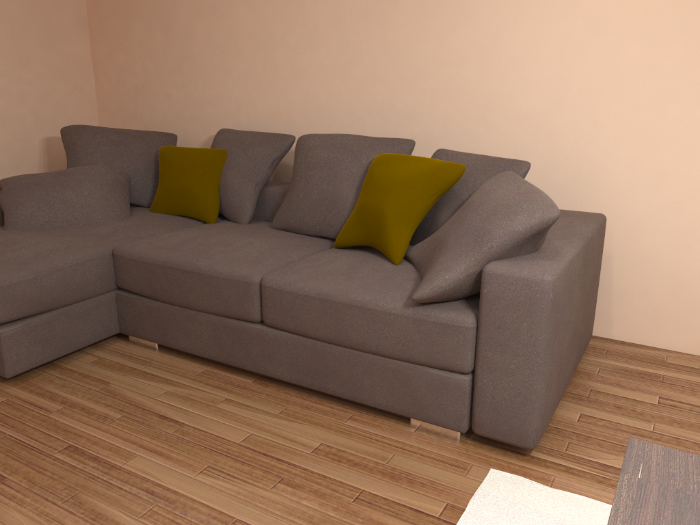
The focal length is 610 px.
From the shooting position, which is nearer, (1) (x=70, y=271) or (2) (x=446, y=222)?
(2) (x=446, y=222)

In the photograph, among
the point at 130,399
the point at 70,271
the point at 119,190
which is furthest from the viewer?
the point at 119,190

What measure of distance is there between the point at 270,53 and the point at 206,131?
2.75 feet

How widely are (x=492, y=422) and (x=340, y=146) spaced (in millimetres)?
1776

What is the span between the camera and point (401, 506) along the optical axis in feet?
6.82

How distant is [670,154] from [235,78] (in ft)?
9.40

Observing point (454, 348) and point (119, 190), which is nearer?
point (454, 348)

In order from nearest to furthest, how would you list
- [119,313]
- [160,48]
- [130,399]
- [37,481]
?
[37,481] → [130,399] → [119,313] → [160,48]

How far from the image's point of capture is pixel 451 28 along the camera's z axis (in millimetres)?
3489

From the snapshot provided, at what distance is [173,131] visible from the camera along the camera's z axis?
188 inches

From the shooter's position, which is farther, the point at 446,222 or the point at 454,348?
the point at 446,222

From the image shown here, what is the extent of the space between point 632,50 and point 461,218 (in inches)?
56.6

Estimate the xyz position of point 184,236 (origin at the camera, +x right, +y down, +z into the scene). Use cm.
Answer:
(-91, -14, 336)

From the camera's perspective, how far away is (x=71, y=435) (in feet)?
8.17

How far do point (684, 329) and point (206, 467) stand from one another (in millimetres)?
2560

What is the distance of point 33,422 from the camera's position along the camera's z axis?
259 centimetres

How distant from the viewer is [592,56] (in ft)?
10.4

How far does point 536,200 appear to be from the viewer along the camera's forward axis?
226cm

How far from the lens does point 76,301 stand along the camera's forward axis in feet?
10.2

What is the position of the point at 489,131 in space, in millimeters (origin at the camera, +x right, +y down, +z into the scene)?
(812, -760, 3521)

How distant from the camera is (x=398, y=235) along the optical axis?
112 inches

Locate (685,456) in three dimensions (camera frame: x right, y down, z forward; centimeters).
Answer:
(78, 45, 140)

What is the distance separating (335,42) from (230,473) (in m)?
2.75
